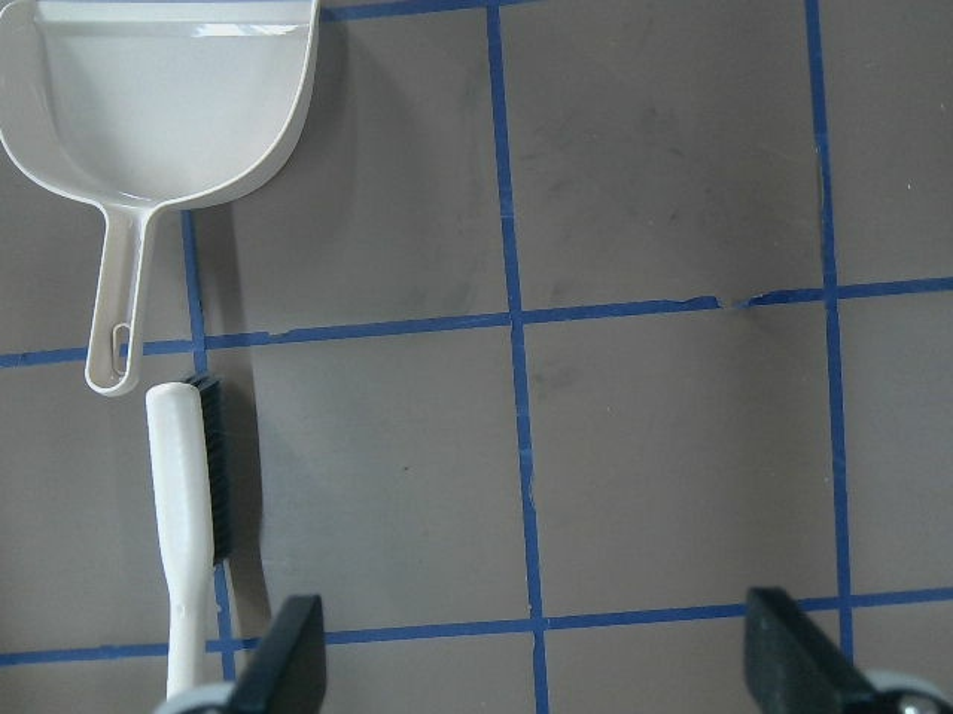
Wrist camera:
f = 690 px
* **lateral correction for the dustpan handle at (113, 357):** left
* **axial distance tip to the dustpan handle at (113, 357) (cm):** 31.4
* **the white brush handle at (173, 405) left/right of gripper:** left
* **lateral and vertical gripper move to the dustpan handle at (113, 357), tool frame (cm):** left: 26.2, up: 2.9
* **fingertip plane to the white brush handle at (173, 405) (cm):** 31.8
